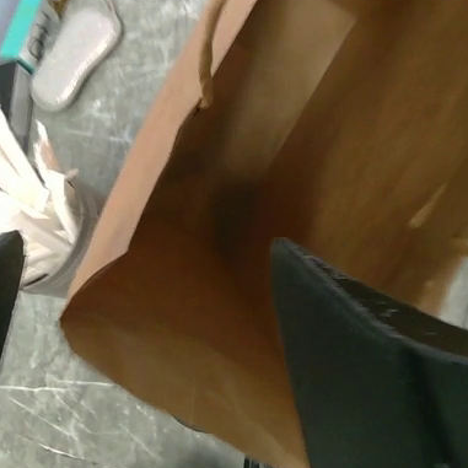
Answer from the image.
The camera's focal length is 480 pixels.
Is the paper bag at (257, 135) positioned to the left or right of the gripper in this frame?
right

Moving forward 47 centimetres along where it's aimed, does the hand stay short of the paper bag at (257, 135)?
no

